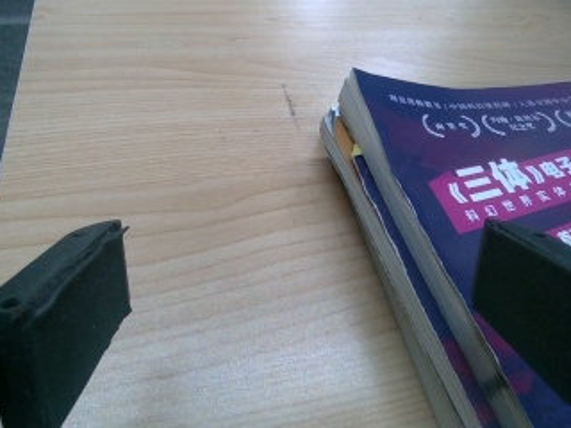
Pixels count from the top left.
camera distance: the surface at column 347, row 232 less than the surface at column 516, row 97?
Answer:
yes
Say the depth of the surface at column 204, row 32. (in metres) Leave out the unit.
Answer:
0.262
Where along the depth axis is the surface at column 389, row 259, counting from the camera? (in metres) Leave out the unit.
Answer:
0.144
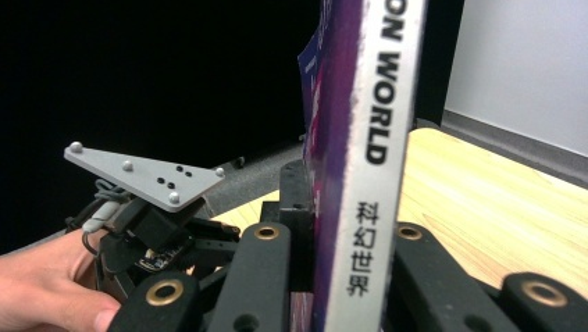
camera distance: the surface at column 477, row 100 less than the surface at column 545, row 122?
Answer:
no
Say the depth of the surface at column 419, row 177. (in metres) Leave out the unit.
Answer:
0.434
Where along the depth axis is the surface at column 134, row 185, counting from the camera? (in metres) Leave out the unit.
Answer:
0.175
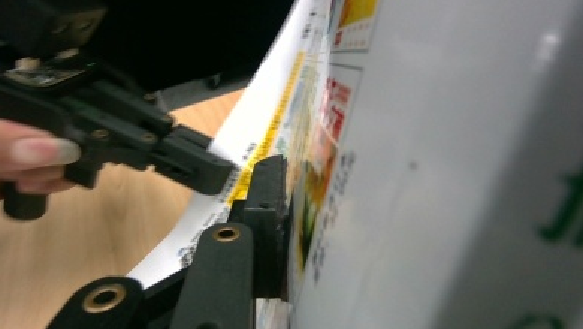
camera distance: the surface at column 103, row 84 less than the surface at column 251, row 311?
Answer:
no
Say the depth of the surface at column 223, row 162. (in metres) Leave out the unit.
Answer:
0.182
Where along the depth axis is the surface at column 154, row 136, counting from the camera? (in metres) Leave out the unit.
Answer:
0.173
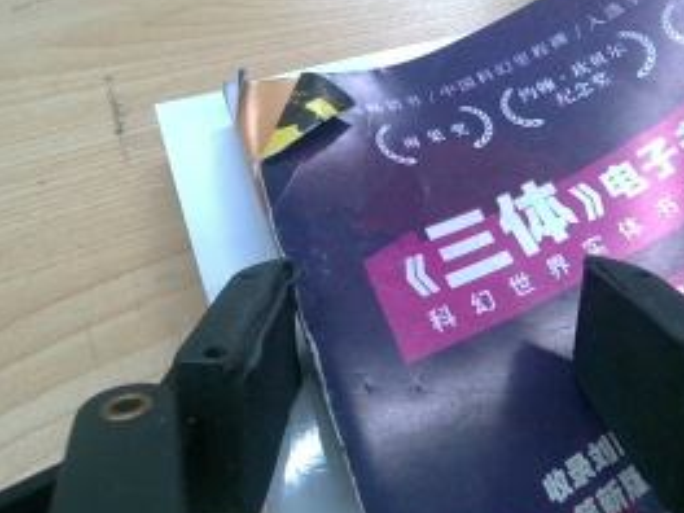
camera distance: the surface at column 576, row 1 less than the surface at column 597, row 351?
Answer:
no
Say the depth of the surface at column 457, row 426. (in metres) Leave out the unit.
Answer:
0.089
Where along the depth axis is the surface at column 630, row 250, counting from the camera? (in metres) Leave out the unit.
Answer:
0.103
